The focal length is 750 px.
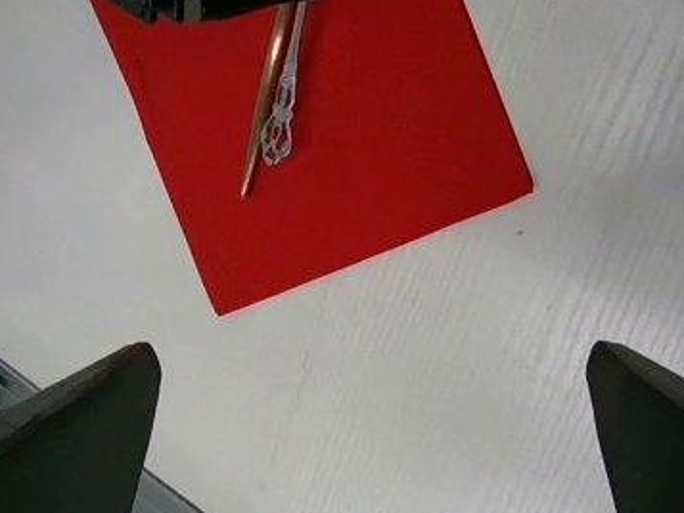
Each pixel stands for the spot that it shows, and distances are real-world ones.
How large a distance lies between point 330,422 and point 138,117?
0.21 m

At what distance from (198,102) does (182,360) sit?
0.16 meters

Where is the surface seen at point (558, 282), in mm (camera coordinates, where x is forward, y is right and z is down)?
(323, 97, 11)

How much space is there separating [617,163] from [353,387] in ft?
0.59

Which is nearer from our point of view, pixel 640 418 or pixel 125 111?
pixel 640 418

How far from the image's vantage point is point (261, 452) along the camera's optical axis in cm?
43.8

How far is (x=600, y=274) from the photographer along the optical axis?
31.3 cm

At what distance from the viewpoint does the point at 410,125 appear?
1.141 feet

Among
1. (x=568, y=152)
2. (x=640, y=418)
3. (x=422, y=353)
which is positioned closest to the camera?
(x=640, y=418)

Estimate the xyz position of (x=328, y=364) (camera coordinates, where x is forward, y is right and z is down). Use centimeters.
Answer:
(39.9, -0.7, 5.9)

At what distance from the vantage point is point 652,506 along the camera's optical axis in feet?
0.37

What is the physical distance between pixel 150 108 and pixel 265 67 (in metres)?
0.09

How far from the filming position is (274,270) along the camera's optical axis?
406 mm

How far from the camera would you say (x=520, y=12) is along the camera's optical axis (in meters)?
0.31

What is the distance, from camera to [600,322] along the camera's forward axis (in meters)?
0.32

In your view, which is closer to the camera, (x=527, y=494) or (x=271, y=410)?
(x=527, y=494)

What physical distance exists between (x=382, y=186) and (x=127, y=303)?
0.20 m

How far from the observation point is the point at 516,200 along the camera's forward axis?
1.071 ft

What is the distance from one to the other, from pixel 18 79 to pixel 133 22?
0.11m

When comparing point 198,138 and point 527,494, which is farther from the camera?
point 198,138

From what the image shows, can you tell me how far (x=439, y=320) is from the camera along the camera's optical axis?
1.175 ft

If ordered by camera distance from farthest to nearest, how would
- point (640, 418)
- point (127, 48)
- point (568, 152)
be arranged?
1. point (127, 48)
2. point (568, 152)
3. point (640, 418)

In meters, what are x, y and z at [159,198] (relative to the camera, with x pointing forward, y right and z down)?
(0.442, -0.108, -0.035)
